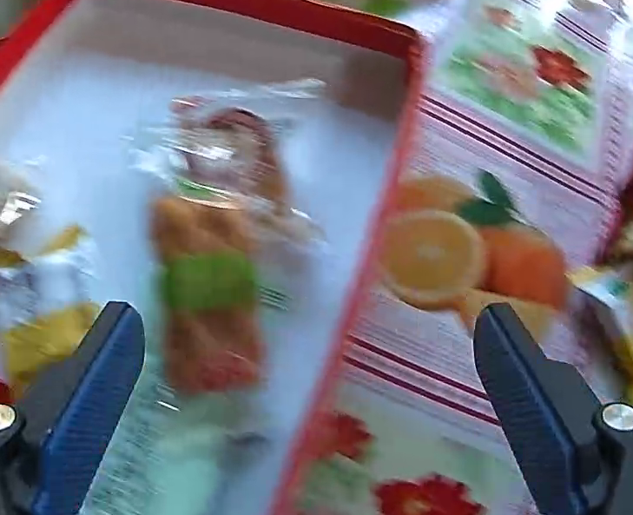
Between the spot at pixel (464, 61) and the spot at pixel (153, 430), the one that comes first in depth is the spot at pixel (153, 430).
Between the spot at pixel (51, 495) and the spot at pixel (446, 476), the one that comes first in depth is the spot at pixel (51, 495).
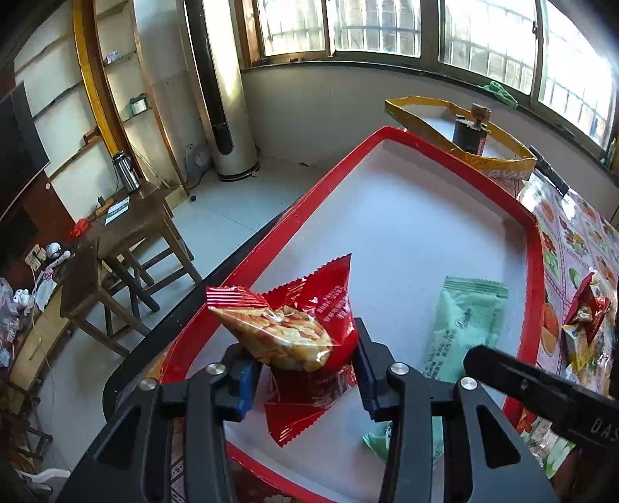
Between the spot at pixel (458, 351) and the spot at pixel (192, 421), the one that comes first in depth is the spot at pixel (192, 421).
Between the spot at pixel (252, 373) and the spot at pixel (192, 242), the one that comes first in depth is the spot at pixel (252, 373).
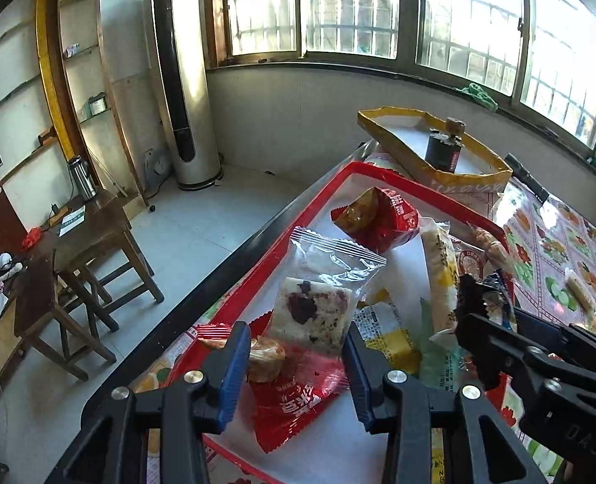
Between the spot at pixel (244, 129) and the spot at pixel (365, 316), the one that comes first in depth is the spot at pixel (365, 316).
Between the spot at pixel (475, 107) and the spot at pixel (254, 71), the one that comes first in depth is the spot at pixel (475, 107).
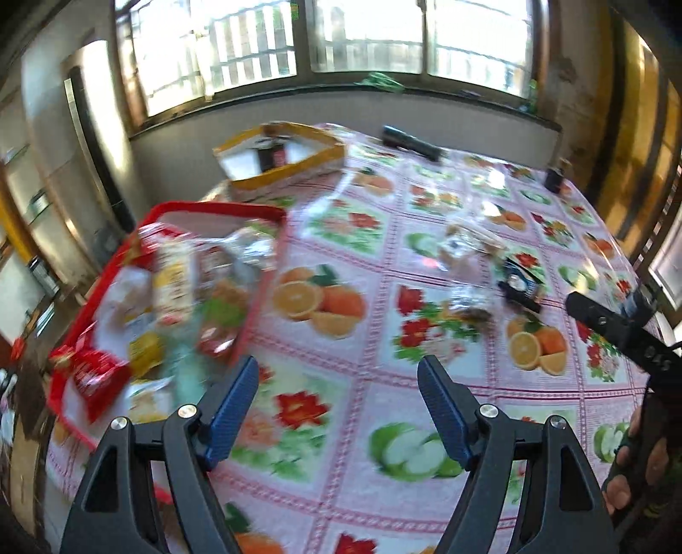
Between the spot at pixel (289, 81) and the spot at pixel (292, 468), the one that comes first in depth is the spot at pixel (292, 468).
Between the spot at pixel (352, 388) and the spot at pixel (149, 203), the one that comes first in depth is the spot at pixel (352, 388).
